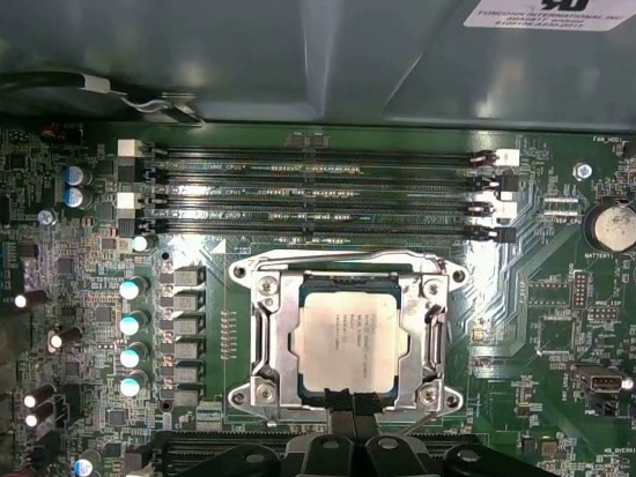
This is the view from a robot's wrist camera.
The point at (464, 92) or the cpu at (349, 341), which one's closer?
point at (464, 92)

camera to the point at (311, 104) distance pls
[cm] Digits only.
16.9

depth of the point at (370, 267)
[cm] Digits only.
19.7

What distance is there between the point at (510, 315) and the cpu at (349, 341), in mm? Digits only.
73

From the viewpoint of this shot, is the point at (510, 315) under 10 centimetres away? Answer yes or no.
no

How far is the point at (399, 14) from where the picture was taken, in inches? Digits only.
3.5

